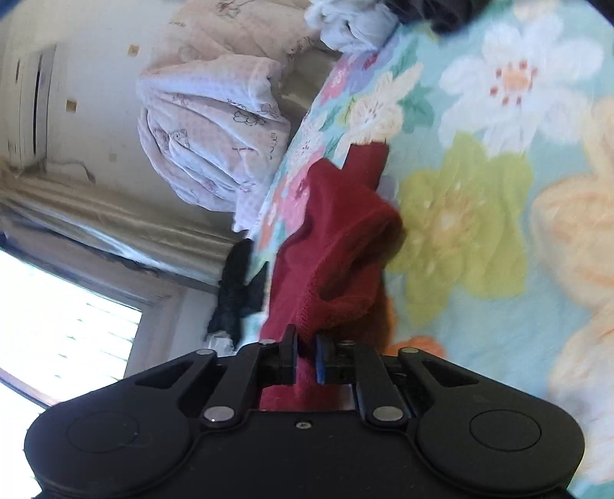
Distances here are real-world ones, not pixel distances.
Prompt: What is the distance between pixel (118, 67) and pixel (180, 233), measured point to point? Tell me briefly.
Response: 38 in or so.

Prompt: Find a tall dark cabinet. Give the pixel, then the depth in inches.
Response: This photo doesn't show any tall dark cabinet.

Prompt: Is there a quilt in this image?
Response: Yes

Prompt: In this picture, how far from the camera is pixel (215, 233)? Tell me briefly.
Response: I'd estimate 58 in.

